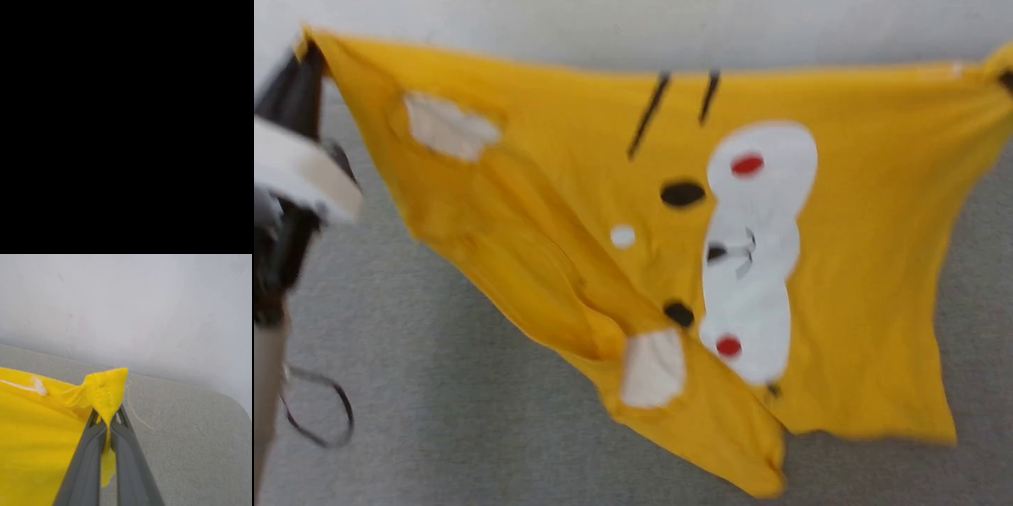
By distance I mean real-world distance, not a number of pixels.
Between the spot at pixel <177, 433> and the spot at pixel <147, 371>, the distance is 25.0 cm.
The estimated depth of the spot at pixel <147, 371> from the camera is 54.1 cm.
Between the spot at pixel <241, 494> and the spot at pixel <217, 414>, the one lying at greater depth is the spot at pixel <217, 414>.
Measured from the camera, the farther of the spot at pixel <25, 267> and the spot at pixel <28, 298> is the spot at pixel <28, 298>.
